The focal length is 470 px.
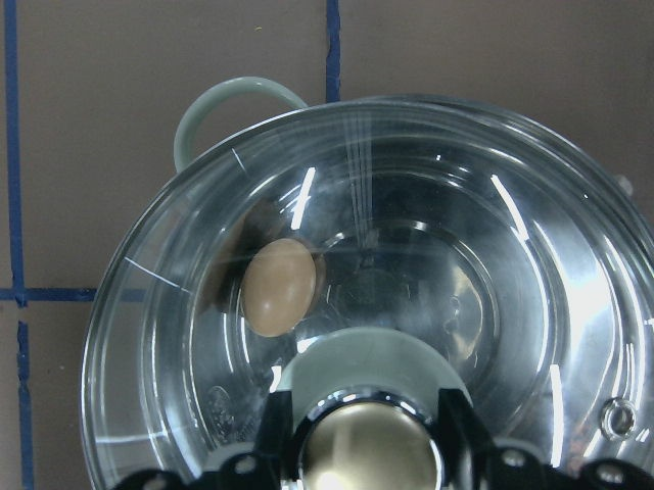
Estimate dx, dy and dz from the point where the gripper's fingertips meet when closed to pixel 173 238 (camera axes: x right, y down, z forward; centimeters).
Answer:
(-8.3, -6.2, 5.3)

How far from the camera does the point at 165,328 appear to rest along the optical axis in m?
0.224

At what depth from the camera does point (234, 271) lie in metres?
0.258

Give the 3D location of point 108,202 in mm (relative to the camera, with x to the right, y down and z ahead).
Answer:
(-167, -29, 352)

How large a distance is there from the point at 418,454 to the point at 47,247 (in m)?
0.333

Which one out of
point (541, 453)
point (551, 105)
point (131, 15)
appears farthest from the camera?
point (131, 15)

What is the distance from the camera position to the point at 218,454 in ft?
0.377

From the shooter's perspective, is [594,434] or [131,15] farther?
[131,15]

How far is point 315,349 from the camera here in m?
0.167

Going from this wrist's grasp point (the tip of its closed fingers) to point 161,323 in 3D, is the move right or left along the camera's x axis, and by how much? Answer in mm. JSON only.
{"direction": "left", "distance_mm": 91}

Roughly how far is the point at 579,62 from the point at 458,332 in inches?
7.96

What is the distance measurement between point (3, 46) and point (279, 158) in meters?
0.285

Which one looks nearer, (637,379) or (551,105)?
(637,379)

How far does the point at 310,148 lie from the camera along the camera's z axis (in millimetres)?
215

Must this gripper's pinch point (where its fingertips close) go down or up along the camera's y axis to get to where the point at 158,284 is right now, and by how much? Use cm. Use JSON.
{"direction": "up", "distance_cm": 4.1}

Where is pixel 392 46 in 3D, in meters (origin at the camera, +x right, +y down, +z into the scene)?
(0.042, -0.137, 0.330)

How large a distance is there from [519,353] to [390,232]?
10.1 cm

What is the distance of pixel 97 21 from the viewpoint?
0.346 m

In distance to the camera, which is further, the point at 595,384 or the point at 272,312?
the point at 272,312

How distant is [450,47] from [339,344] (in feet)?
0.813

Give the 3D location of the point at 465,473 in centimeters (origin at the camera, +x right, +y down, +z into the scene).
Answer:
(3.5, 6.1, 12.5)

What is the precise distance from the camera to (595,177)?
0.199m

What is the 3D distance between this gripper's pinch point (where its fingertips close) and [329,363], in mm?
22

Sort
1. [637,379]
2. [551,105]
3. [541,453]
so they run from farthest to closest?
[551,105] > [541,453] > [637,379]

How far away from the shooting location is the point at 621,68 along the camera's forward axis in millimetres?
318

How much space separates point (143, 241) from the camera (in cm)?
20.3

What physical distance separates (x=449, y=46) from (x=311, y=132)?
17.3cm
